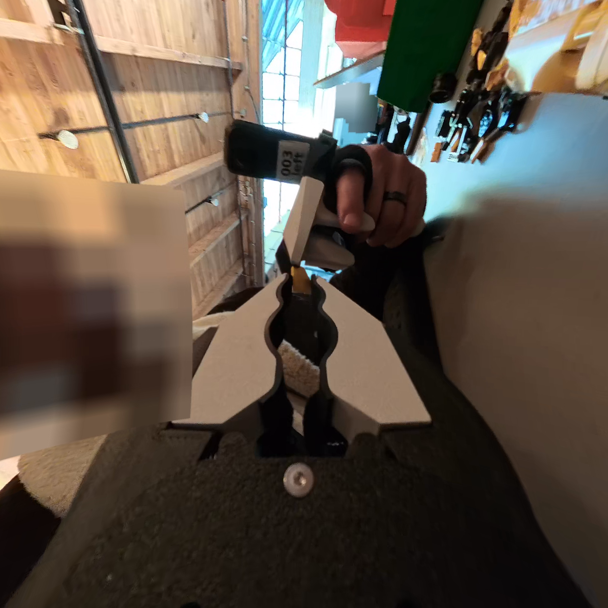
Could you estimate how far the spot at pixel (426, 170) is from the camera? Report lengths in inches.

About 15.8in

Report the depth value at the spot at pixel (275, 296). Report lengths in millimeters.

About 113mm

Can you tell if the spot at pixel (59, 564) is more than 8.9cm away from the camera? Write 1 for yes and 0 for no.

0

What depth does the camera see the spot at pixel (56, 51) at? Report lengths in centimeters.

About 208.2cm

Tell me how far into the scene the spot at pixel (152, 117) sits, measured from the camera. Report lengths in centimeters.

About 312.3cm

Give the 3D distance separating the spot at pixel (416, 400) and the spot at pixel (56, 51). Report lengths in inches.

About 139.7in

